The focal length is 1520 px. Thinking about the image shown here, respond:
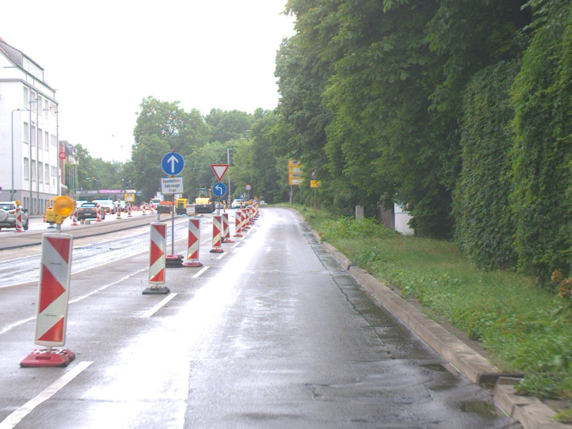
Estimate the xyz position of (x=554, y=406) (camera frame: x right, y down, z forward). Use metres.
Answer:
(1.87, 1.33, 10.55)

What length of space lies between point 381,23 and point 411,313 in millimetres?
14562

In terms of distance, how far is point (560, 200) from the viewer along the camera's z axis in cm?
2273

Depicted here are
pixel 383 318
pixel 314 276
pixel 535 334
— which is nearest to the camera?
pixel 535 334

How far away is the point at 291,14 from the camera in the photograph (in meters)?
38.0

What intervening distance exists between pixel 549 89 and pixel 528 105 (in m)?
0.57

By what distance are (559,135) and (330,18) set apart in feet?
46.4

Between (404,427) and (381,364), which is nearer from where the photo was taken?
(404,427)

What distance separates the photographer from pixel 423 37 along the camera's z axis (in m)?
33.4

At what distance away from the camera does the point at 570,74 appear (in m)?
22.4

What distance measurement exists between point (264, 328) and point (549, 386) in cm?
816

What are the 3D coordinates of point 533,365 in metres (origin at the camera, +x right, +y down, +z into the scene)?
(2.13, 1.30, 13.08)

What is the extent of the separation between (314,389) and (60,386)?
2120 millimetres

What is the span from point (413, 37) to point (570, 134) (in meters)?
11.3

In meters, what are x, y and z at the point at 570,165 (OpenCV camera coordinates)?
(4.26, -0.73, 22.67)

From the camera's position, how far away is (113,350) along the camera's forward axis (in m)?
15.9

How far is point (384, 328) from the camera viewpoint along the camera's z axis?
19086 millimetres

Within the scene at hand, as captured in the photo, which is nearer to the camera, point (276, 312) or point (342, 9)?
point (276, 312)

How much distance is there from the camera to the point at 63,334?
581 inches

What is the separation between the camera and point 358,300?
2477 centimetres

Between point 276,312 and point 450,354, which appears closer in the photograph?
point 450,354

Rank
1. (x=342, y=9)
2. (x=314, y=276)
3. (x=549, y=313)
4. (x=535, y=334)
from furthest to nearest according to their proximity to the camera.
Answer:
(x=342, y=9), (x=314, y=276), (x=549, y=313), (x=535, y=334)

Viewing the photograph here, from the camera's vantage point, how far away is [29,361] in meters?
14.7
